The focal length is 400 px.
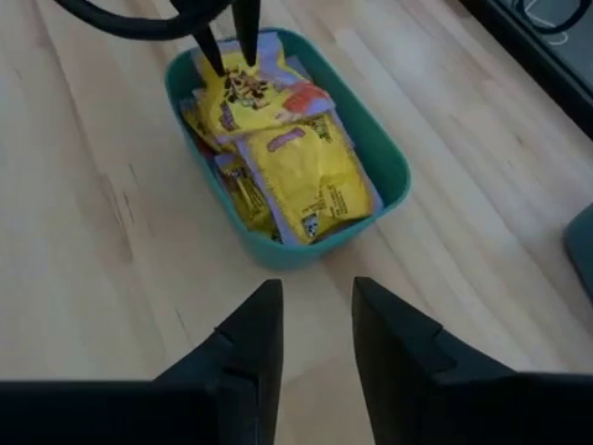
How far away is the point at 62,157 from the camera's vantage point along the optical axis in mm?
271

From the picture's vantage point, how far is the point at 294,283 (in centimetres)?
26.0

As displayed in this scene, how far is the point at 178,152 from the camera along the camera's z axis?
0.289m

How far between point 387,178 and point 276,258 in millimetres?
85

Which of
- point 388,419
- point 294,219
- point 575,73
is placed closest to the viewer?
point 388,419

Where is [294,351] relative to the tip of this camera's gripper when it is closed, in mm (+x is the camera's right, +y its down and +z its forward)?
(-5, 58, 132)

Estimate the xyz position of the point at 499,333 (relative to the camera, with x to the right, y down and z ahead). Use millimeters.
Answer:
(132, 72, 270)

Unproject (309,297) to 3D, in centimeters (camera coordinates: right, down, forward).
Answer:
(0.8, 4.8, 25.8)

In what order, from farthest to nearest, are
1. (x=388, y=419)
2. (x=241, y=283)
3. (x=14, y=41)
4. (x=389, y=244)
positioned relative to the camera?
(x=14, y=41) → (x=389, y=244) → (x=241, y=283) → (x=388, y=419)

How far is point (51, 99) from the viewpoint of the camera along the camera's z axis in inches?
11.46

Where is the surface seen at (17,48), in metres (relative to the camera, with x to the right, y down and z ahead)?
(-0.223, -0.139, 0.307)

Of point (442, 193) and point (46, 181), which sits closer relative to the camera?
point (46, 181)

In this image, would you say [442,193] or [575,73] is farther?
[575,73]

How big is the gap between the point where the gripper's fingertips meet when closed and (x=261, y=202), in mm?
140

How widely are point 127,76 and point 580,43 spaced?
2.129m

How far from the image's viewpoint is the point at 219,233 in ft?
0.876

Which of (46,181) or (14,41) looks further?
(14,41)

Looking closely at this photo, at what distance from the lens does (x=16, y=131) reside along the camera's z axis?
27.4 centimetres

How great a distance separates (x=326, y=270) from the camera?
0.268 meters

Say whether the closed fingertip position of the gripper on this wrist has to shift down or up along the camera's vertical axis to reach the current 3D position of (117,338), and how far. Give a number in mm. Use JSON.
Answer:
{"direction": "down", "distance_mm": 48}

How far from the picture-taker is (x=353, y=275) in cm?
27.0

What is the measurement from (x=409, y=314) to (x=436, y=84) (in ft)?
1.088

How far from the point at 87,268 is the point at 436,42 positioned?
0.362 m

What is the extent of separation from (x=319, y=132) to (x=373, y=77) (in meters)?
0.145

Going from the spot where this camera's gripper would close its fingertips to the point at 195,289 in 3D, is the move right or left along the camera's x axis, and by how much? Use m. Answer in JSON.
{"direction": "left", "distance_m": 0.066}

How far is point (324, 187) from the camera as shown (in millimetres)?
233

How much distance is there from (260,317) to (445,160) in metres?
0.285
